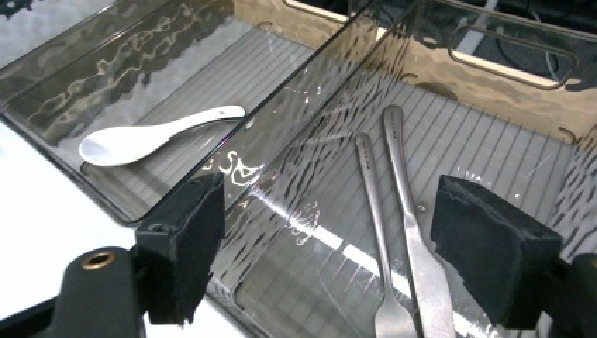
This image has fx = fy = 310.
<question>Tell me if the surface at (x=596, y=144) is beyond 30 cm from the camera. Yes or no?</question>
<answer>No</answer>
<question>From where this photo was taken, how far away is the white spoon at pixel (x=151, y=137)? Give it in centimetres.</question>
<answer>26.2 cm</answer>
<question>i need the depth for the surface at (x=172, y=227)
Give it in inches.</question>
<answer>2.5 in</answer>
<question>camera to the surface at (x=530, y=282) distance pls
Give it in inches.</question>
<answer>2.6 in</answer>
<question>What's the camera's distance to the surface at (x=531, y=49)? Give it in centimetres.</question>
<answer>22.4 cm</answer>
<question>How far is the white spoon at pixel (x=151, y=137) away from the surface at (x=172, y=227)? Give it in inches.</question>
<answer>8.8 in</answer>
